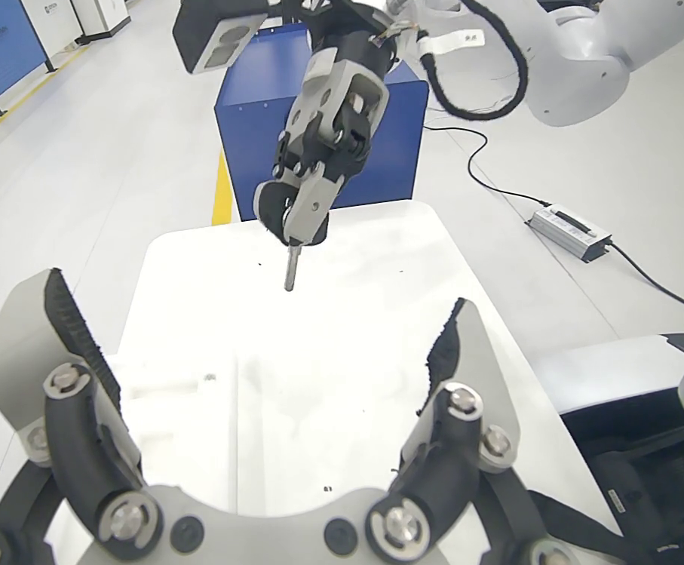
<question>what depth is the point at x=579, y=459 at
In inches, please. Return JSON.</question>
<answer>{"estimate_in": 17.6}</answer>
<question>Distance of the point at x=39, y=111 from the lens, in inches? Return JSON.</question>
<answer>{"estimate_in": 113.0}</answer>
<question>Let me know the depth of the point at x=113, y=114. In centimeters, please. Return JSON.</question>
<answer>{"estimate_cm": 267.0}</answer>
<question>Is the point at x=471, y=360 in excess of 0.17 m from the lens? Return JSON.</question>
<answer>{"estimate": false}</answer>
